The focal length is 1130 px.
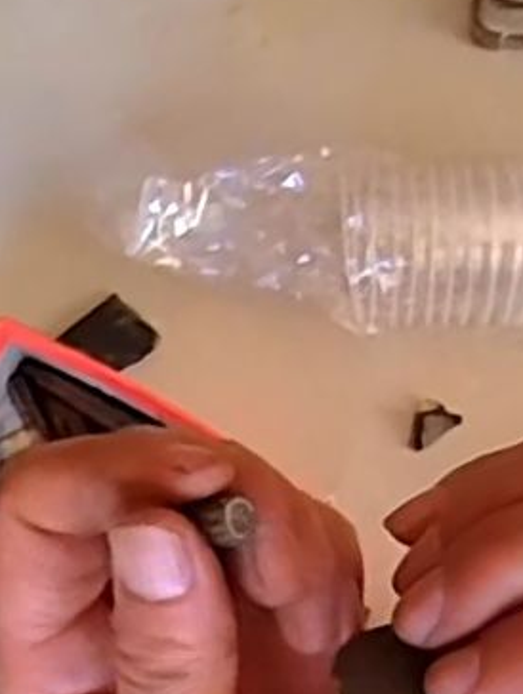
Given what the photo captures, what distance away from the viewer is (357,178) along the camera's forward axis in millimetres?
440

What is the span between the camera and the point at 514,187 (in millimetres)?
431

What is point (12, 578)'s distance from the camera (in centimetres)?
21.6

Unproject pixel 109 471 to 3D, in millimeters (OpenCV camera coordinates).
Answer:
(-26, 22, 201)

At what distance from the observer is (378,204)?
431mm

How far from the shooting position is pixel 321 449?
469mm

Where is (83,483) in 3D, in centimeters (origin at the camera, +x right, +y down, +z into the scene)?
(-3.1, 2.4, 20.5)

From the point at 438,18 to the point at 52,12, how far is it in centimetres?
17.9

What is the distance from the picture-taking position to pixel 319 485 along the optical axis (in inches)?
18.18

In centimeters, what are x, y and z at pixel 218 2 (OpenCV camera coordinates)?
(-1.9, -16.1, 53.3)

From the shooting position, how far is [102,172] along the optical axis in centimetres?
51.1

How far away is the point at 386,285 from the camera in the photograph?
1.421ft

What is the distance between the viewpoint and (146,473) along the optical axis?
19.8 cm
